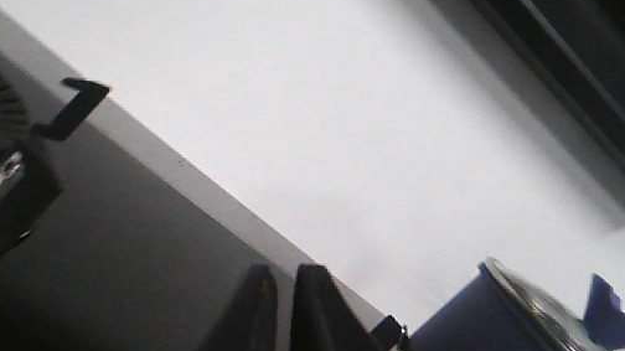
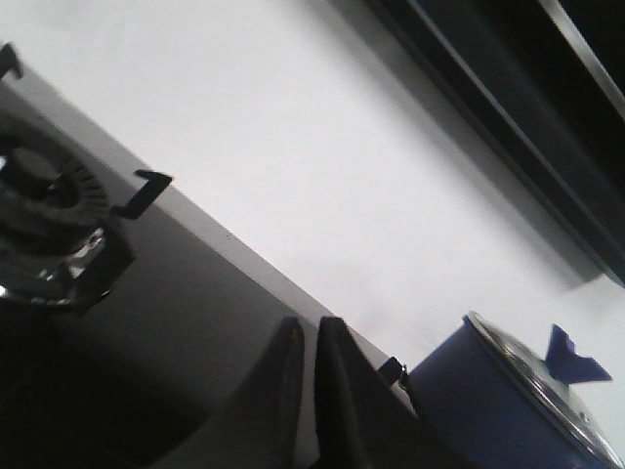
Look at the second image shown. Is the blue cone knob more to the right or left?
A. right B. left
A.
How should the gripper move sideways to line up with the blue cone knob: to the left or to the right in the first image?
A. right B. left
A.
